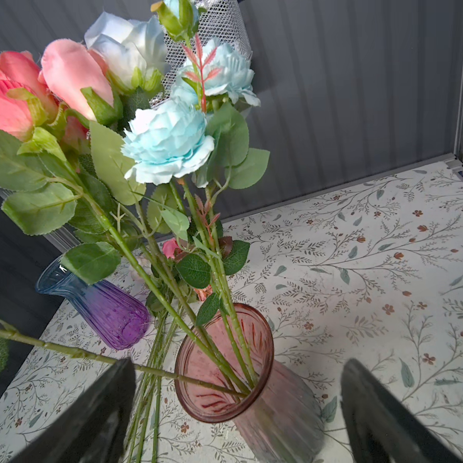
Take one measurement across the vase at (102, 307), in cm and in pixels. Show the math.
True span ≈ 23.4 cm
Edges: (48, 266), (141, 337)
Span in pixels = √((141 - 48)² + (337 - 266)²) = 117 px
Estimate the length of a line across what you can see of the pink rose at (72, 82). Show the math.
True span ≈ 4.0 cm
Edges: (58, 96), (96, 61)
Span in pixels = √((96 - 58)² + (96 - 61)²) = 52 px
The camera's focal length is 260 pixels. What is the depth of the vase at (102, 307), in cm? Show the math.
Distance = focal length × true span / span in pixels = 260 × 23.4 / 117 = 52.0 cm
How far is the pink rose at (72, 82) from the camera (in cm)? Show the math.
Distance = focal length × true span / span in pixels = 260 × 4.0 / 52 = 20.0 cm
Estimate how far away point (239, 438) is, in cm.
37.4
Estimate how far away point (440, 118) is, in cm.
56.9
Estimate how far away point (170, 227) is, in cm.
22.3
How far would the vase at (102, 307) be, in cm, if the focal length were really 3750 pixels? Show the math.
Distance = focal length × true span / span in pixels = 3750 × 23.4 / 117 = 750.0 cm
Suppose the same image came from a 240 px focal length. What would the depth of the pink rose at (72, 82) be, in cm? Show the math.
Distance = focal length × true span / span in pixels = 240 × 4.0 / 52 = 18.5 cm
